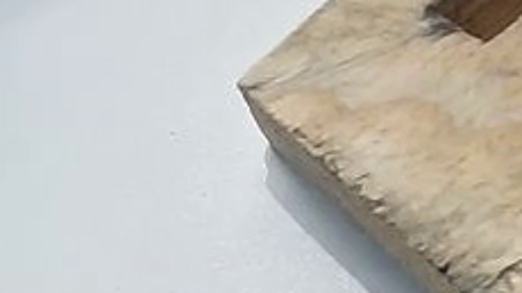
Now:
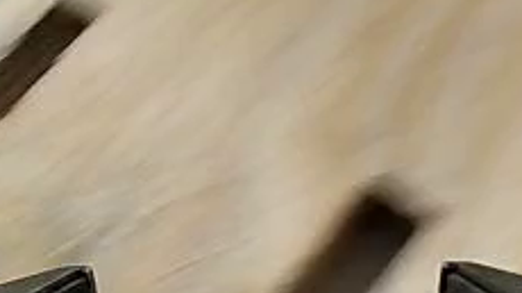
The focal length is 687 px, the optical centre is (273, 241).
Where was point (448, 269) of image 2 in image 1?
on the gripper
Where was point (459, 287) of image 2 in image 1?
on the gripper
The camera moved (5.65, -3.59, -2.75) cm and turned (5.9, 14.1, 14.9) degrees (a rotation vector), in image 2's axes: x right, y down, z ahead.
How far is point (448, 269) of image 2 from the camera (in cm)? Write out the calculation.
In image 1: it moves with the camera, so can't triangulate
Depth ~ 9.5 cm
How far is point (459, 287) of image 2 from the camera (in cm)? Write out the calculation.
In image 1: it moves with the camera, so can't triangulate
Depth ~ 9.0 cm
